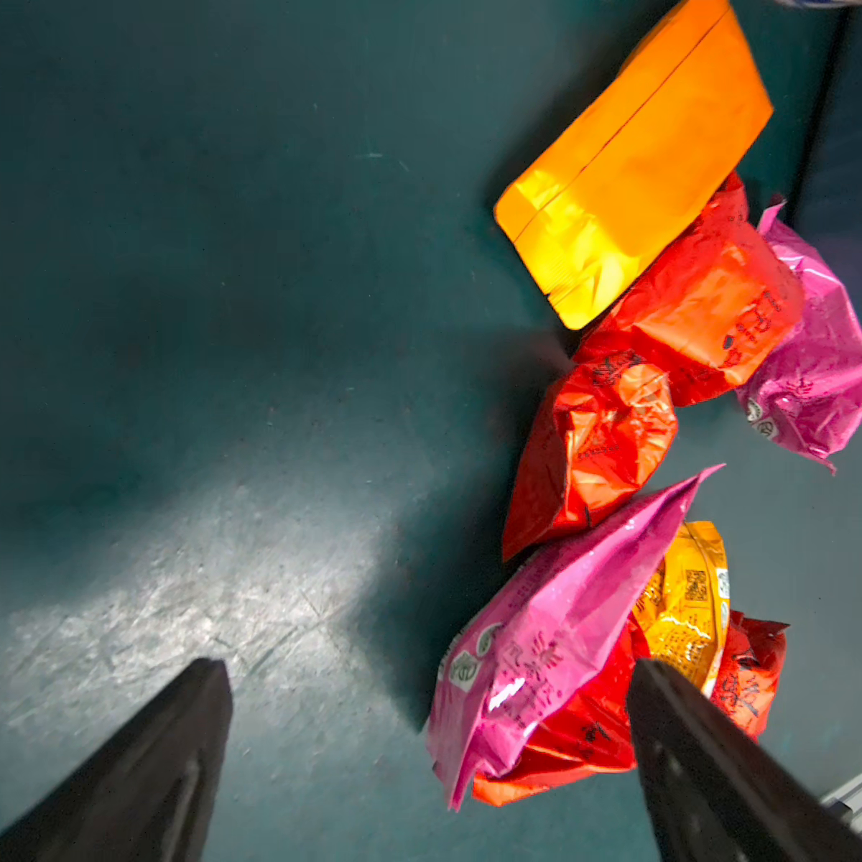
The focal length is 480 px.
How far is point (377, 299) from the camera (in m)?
0.150
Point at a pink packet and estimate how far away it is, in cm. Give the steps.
Position in the image: (531, 648)
Edge pixels: (433, 760), (680, 482)
Apparent size = √((680 − 433)² + (760 − 482)²) = 372 px
Real size ≈ 12.1 cm
Depth = focal length × real size ÷ apparent size = 480 × 12.1 ÷ 372 = 15.6 cm
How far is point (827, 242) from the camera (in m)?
0.235
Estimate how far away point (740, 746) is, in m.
0.074
